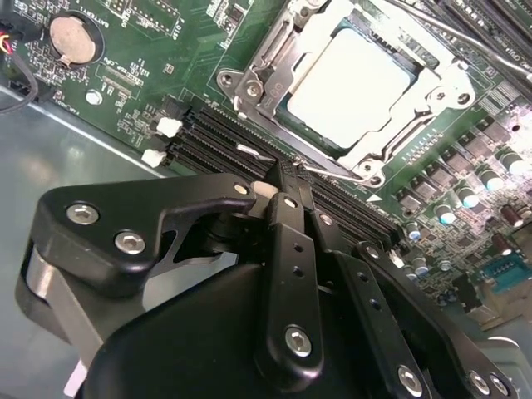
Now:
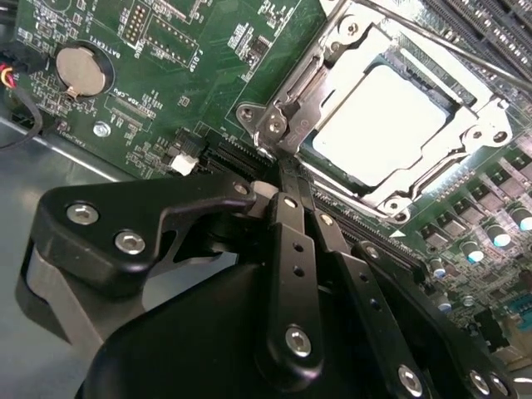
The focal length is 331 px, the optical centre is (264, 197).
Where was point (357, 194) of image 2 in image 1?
[332, 158]
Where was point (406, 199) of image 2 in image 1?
[379, 161]
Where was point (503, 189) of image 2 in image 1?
[470, 151]
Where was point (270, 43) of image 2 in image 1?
[245, 11]
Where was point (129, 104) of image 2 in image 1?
[118, 72]
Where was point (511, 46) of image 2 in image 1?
[468, 10]
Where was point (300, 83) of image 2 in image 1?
[273, 48]
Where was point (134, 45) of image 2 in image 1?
[121, 14]
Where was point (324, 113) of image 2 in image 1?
[297, 76]
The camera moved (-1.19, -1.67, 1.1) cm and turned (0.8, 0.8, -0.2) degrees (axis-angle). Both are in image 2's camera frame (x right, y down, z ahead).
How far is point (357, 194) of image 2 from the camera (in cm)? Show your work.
Match in image 1: (332, 158)
Lens distortion: small
Corrected for the turn = (332, 158) rotated by (-0.8, -0.8, 0.2) degrees = (327, 163)
Shift in y = 163 - 194 = -31 px
Pixels from centre = 163 - 197 = -34 px
Depth = (focal length * move down - pixels from centre * move ahead) / shift = (331 * (-1.67) - (-34) * 1.1) / (-31) = (-552.77 - (-37.4)) / (-31) = -515.37 / (-31) = 16.6 cm
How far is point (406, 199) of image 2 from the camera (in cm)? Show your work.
Match in image 1: (379, 161)
Lens distortion: small
Corrected for the turn = (379, 161) rotated by (-0.8, -0.8, 0.2) degrees = (374, 166)
Shift in y = 166 - 199 = -33 px
Pixels from centre = 166 - 197 = -31 px
Depth = (focal length * move down - pixels from centre * move ahead) / shift = (331 * (-1.67) - (-31) * 1.1) / (-33) = (-552.77 - (-34.1)) / (-33) = -518.67 / (-33) = 15.7 cm
